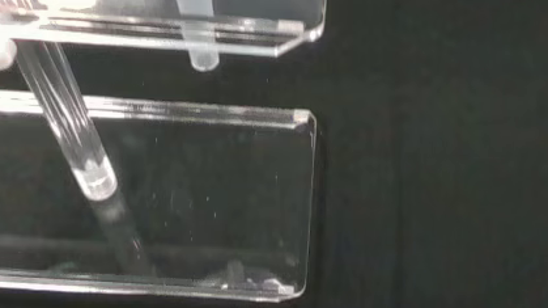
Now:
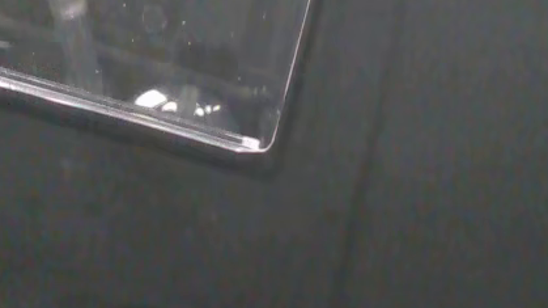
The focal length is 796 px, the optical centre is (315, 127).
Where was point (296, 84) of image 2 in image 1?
[317, 229]
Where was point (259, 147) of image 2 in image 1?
[294, 292]
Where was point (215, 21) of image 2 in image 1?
[235, 191]
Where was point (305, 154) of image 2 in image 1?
[338, 289]
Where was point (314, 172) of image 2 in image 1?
[350, 304]
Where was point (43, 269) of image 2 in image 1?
out of view
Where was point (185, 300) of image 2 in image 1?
out of view
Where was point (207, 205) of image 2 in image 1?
out of view
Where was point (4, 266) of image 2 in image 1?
out of view
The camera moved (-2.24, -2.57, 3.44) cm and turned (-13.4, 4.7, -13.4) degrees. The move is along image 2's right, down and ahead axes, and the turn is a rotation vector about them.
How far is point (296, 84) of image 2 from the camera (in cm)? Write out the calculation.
In image 1: (317, 229)
Lens distortion: small
With the camera's turn undone = (317, 229) rotated by (13.4, -4.7, 13.4) degrees = (250, 34)
Shift in y = 34 - 84 = -50 px
Pixels from centre = 34 - 127 = -93 px
Depth = (focal length × move down - pixels from centre × move ahead) / shift = (796 × (-2.57) - (-93) × 3.44) / (-50) = (-2045.72 - (-319.92)) / (-50) = -1725.8 / (-50) = 34.5 cm
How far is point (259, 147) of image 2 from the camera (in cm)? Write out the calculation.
In image 1: (294, 292)
Lens distortion: small
With the camera's turn undone = (294, 292) rotated by (13.4, -4.7, 13.4) degrees = (214, 89)
Shift in y = 89 - 147 = -58 px
Pixels from centre = 89 - 127 = -38 px
Depth = (focal length × move down - pixels from centre × move ahead) / shift = (796 × (-2.57) - (-38) × 3.44) / (-58) = (-2045.72 - (-130.72)) / (-58) = -1915 / (-58) = 33.0 cm
